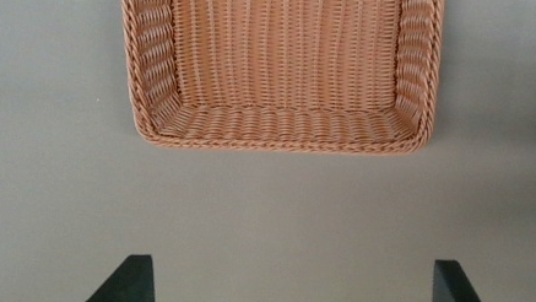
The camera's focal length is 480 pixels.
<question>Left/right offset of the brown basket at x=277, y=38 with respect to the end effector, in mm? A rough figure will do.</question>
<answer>47 millimeters to the left</answer>
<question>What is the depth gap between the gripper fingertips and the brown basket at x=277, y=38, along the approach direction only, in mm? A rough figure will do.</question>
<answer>427 millimeters</answer>
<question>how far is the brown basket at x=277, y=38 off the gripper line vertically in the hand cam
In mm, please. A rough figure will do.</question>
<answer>107 millimeters up</answer>
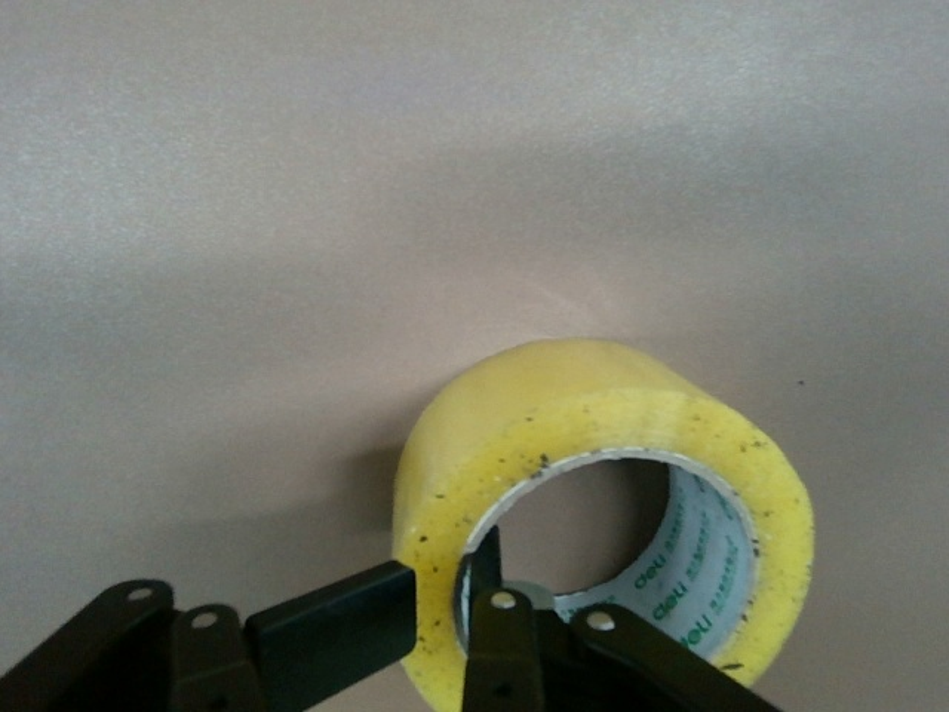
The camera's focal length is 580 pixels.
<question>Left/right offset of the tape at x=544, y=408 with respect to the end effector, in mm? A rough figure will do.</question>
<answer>25 millimeters to the right</answer>
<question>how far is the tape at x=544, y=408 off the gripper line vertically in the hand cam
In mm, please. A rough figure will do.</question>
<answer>56 millimeters up</answer>
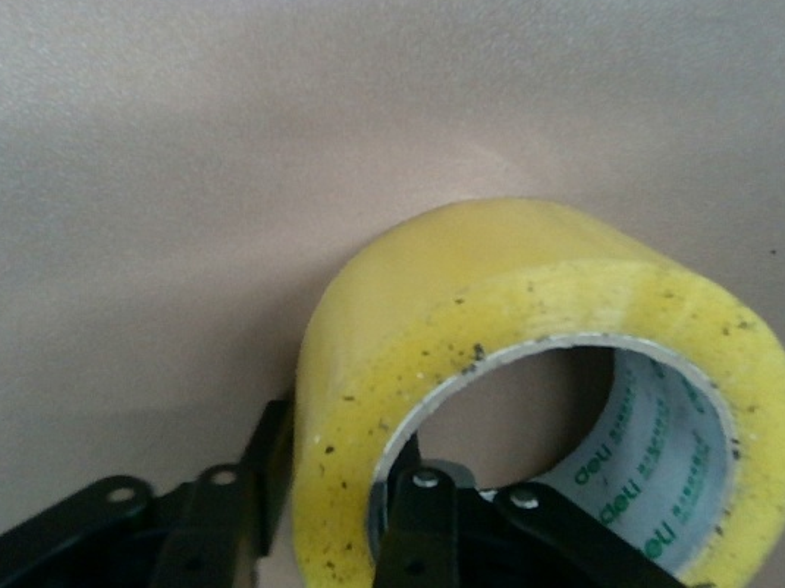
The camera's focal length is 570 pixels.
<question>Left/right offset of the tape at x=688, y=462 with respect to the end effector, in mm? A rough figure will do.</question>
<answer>86 millimeters to the right</answer>
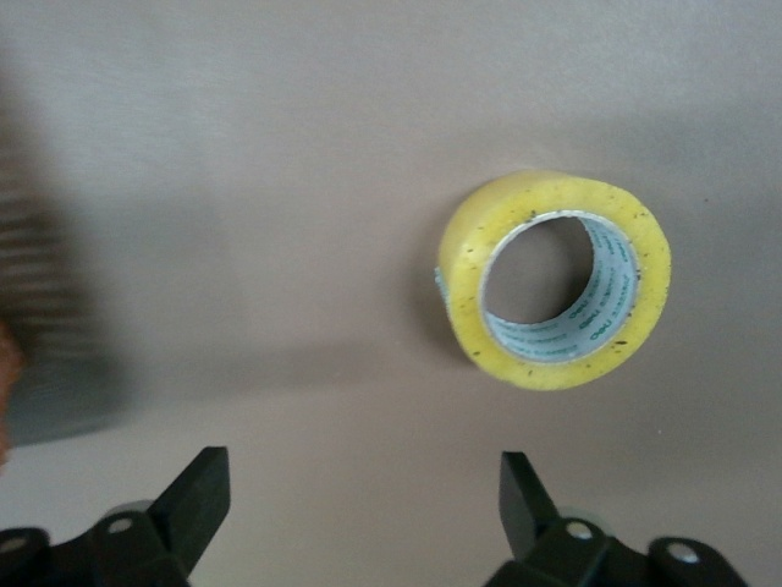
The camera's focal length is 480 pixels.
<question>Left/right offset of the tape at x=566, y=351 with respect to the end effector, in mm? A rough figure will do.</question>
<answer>101 millimeters to the right</answer>
